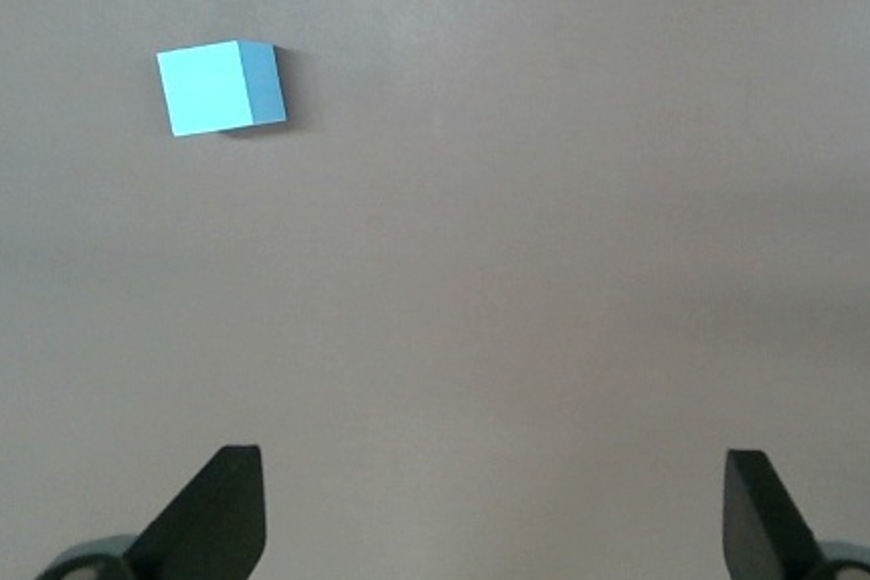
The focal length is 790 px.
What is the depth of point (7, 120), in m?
0.617
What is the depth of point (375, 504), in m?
0.647
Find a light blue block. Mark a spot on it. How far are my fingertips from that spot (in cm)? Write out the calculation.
Where the fingertips would meet: at (493, 494), depth: about 16.4 cm
Light blue block: at (223, 83), depth: about 54.1 cm
Ahead = object depth - fingertip depth = 54.1 - 16.4 = 37.7 cm
Right of the fingertips: about -21.0 cm
Down from the fingertips: about -14.2 cm
Straight-line distance = sqrt(ahead^2 + right^2 + down^2) = sqrt(37.7^2 + (-21.0)^2 + (-14.2)^2) = 45.4 cm
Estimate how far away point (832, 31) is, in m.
0.564
